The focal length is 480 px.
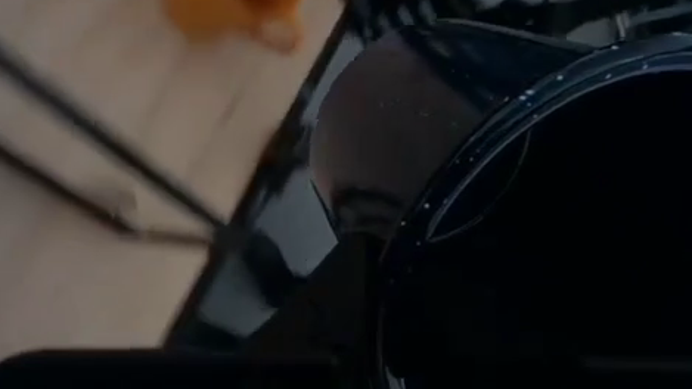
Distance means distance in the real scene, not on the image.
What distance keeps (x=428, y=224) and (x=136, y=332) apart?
41.5cm

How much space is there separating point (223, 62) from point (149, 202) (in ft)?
0.488

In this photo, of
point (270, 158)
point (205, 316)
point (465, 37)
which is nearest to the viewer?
point (465, 37)

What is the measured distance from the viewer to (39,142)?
335 mm

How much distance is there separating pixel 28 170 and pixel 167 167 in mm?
107

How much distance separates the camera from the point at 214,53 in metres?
0.443

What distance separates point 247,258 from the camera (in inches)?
20.57

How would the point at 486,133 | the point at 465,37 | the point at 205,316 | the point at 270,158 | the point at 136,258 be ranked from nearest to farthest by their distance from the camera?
the point at 486,133
the point at 465,37
the point at 136,258
the point at 205,316
the point at 270,158

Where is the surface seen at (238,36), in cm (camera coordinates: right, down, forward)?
(-10.7, -15.7, 46.4)

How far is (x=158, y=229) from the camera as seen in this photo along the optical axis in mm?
443

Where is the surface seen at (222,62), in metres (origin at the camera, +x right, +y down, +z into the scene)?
(-0.119, -0.127, 0.451)

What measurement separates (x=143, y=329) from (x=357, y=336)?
0.430 m

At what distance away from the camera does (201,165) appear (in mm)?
478

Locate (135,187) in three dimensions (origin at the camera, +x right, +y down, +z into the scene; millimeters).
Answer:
(-178, -6, 398)

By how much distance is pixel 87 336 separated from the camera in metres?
0.400

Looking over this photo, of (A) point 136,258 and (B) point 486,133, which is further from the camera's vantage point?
(A) point 136,258

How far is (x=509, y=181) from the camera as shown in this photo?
0.184 m

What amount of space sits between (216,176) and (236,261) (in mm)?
95

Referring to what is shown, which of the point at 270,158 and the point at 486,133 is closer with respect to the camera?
the point at 486,133

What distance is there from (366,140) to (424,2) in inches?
28.85

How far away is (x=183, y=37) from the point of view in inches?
16.47

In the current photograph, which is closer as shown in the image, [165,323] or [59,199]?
[59,199]

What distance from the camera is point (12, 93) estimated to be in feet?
1.049
